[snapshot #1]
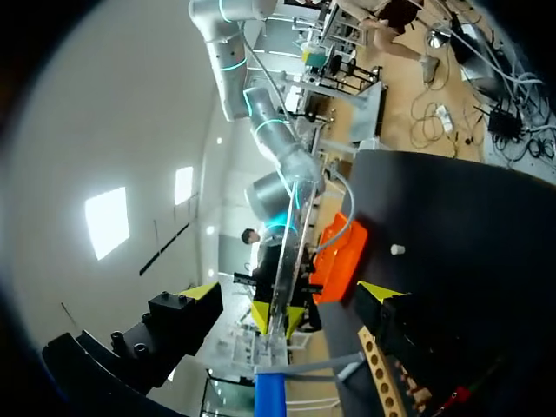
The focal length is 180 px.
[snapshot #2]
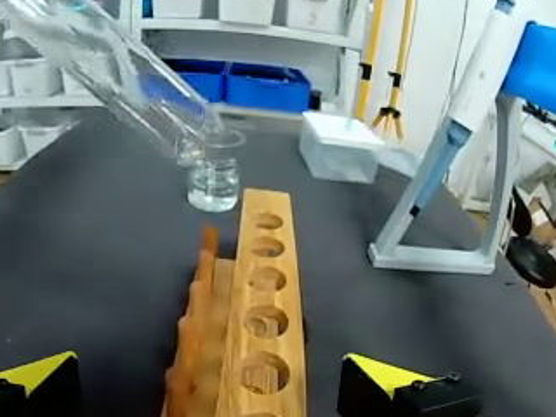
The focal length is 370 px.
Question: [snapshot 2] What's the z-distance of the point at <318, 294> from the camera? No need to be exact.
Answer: Around 1 foot.

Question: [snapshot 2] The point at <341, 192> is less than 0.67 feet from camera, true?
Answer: No.

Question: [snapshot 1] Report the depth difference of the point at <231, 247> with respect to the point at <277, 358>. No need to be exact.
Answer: About 8 feet further away.

